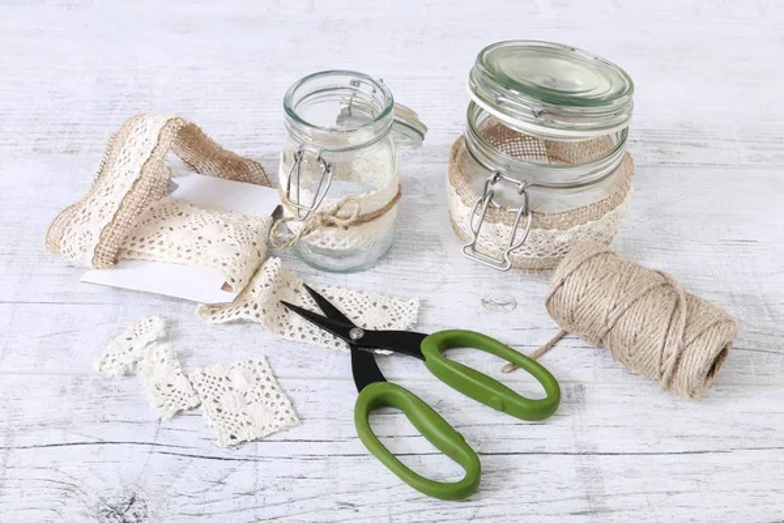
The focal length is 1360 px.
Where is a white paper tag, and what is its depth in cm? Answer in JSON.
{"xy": [188, 275], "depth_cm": 78.6}
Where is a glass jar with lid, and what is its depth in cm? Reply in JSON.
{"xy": [540, 153], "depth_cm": 84.0}
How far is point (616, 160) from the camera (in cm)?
78.4
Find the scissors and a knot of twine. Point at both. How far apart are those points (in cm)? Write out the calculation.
Scissors: pixel (420, 408), depth ≈ 70.7 cm
Knot of twine: pixel (638, 318), depth ≈ 72.8 cm
Difference across the image ≈ 12.6 cm
Depth difference = 72.8 - 70.7 = 2.1 cm
Distance = √(difference across the image² + depth difference²) = √(12.6² + 2.1²) = 12.8 cm
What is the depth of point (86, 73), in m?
0.986
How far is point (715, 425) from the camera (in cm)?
73.5
